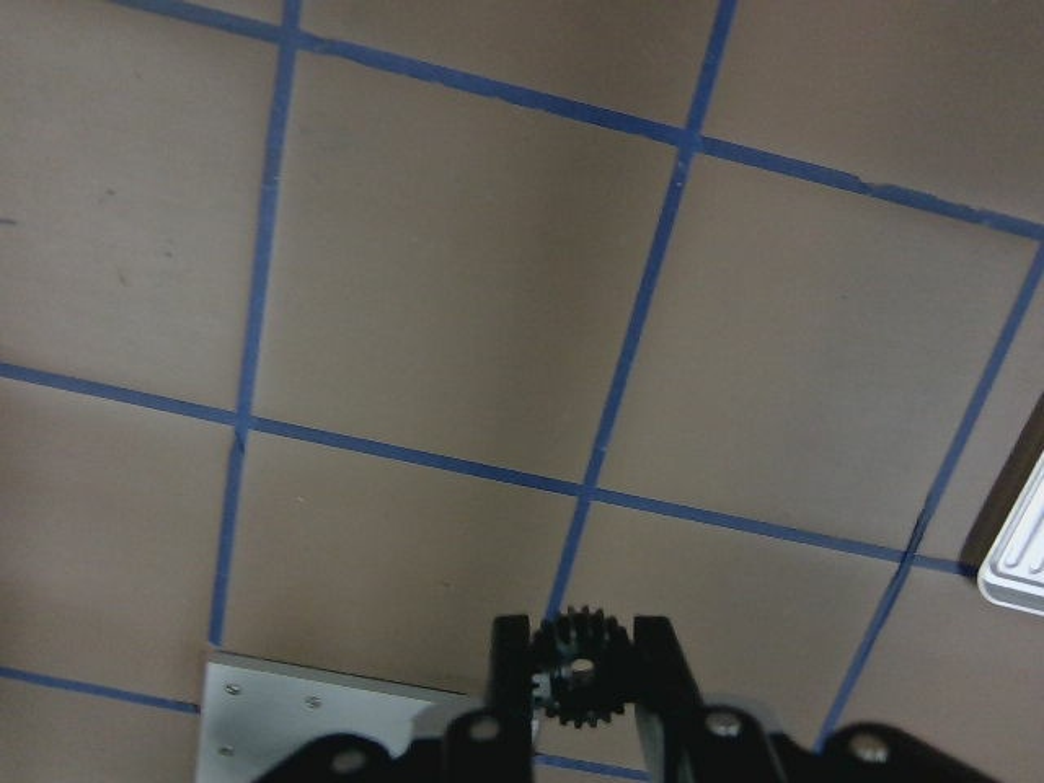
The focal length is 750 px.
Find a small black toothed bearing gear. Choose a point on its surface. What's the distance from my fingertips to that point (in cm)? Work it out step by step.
Where the fingertips would meet: pixel (582, 670), depth ≈ 16.0 cm
Small black toothed bearing gear: pixel (581, 648), depth ≈ 14.7 cm
Forward = object depth − fingertip depth = 14.7 − 16.0 = -1.3 cm
Right of the fingertips ≈ -0.1 cm
Down from the fingertips ≈ -0.9 cm
Total distance = √(forward² + right² + down²) = √((-1.3)² + (-0.1)² + (-0.9)²) = 1.6 cm
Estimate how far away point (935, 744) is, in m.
0.61
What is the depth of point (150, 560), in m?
0.54
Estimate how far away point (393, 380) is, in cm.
49.8
